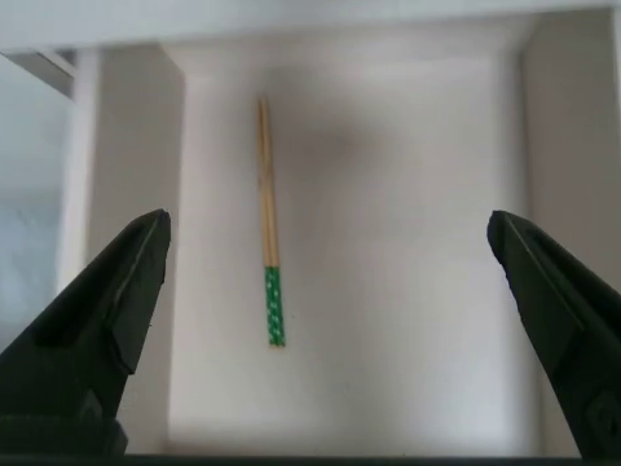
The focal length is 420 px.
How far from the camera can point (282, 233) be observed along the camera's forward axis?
0.41 metres

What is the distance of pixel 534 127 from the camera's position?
0.34 metres

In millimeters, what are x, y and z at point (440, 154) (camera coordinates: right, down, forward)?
(120, -72, 393)

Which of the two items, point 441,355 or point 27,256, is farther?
point 27,256

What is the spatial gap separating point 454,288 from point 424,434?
127mm

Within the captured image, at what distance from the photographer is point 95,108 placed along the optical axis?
11.26 inches

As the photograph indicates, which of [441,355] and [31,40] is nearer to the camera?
[31,40]

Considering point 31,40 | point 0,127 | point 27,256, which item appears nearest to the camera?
point 31,40

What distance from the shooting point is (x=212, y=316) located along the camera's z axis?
0.40 metres

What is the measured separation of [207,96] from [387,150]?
0.18 meters

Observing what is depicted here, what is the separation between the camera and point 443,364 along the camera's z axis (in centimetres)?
36.6

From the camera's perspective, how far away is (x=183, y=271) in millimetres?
405

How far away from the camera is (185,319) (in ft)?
1.31

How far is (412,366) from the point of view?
0.37 m

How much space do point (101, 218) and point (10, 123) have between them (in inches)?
3.85

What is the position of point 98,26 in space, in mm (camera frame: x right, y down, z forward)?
(-97, -94, 189)

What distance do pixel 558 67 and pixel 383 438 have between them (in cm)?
31.8
